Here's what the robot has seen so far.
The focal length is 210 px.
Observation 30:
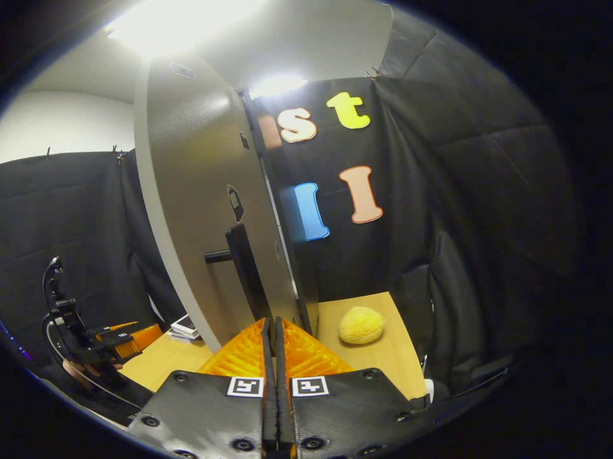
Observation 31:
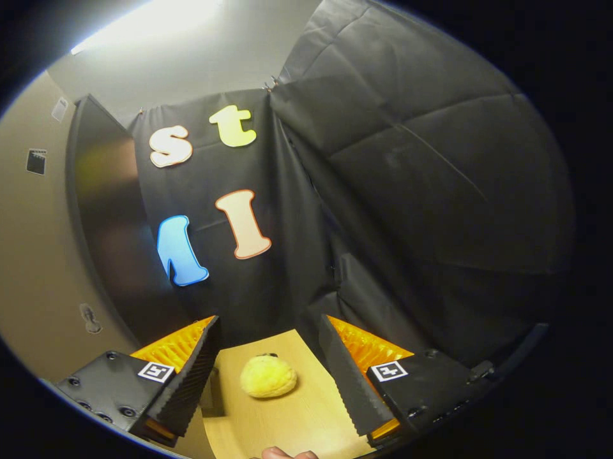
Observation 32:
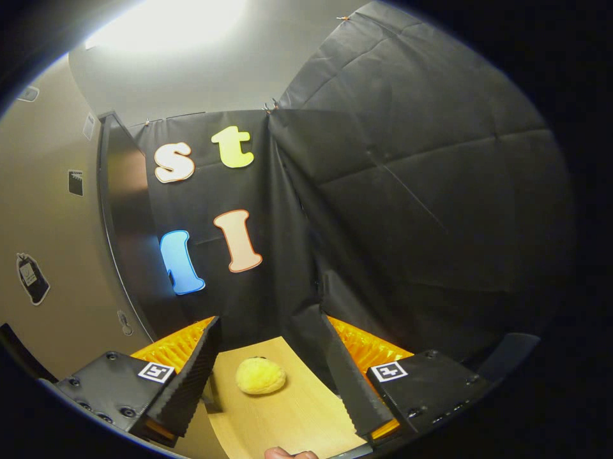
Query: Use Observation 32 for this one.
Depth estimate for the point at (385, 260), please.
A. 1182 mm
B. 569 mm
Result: B
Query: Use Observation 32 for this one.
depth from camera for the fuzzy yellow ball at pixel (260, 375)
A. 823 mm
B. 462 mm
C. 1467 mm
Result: B
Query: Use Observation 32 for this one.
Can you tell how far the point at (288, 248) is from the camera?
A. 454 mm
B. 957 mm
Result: B
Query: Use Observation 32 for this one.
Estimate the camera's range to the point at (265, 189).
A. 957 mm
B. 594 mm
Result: A
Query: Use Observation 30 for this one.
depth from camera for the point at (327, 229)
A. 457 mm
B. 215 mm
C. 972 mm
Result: C
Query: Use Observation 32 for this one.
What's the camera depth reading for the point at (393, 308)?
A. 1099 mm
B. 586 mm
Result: B
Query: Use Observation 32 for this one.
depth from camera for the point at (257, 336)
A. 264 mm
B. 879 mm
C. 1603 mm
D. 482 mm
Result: B
